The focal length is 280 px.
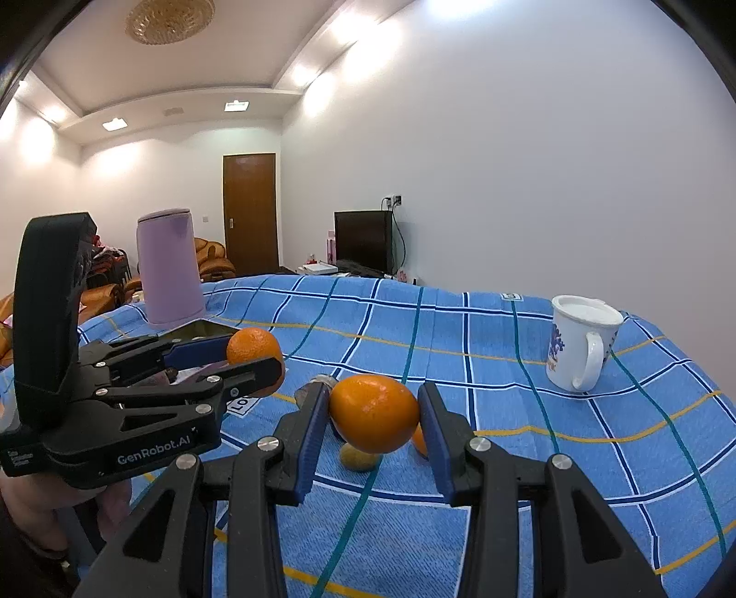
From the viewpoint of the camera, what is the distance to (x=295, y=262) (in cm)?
387.0

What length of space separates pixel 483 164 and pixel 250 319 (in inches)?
53.33

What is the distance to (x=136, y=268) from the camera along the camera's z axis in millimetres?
3026

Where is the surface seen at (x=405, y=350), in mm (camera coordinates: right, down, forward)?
(45, 46, 374)

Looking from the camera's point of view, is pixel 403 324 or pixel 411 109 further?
pixel 411 109

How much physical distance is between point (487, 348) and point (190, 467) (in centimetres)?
38.0

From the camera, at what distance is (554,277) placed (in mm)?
1065

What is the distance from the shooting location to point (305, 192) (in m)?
3.177

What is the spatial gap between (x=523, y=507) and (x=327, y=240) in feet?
8.937

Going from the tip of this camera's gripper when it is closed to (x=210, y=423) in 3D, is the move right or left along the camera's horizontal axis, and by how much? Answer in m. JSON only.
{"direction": "left", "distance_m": 0.065}

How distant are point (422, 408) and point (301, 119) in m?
4.033

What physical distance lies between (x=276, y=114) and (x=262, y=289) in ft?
14.927

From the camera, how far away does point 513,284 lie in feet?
4.146

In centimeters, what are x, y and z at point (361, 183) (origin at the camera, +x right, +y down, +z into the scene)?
(-8.3, -110.9, 216.9)

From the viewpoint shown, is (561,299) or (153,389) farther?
(561,299)

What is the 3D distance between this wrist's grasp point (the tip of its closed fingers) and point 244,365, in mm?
71

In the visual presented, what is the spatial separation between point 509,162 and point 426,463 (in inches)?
55.20

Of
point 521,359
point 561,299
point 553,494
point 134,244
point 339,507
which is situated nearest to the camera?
point 553,494

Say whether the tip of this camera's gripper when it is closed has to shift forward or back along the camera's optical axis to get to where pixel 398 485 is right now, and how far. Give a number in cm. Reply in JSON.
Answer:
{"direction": "forward", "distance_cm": 4.8}

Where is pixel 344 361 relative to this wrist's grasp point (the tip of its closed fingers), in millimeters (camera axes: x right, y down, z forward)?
(-34, 19, 216)

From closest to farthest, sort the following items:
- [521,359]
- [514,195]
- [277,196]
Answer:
[521,359], [514,195], [277,196]

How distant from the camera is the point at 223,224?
3.760 m

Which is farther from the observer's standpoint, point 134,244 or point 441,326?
point 134,244

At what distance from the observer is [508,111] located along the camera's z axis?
3.287ft

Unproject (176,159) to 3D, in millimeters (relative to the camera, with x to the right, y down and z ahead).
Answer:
(-2943, -2373, 3024)

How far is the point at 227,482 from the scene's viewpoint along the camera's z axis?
0.061m

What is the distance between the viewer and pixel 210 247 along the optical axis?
3.366 meters
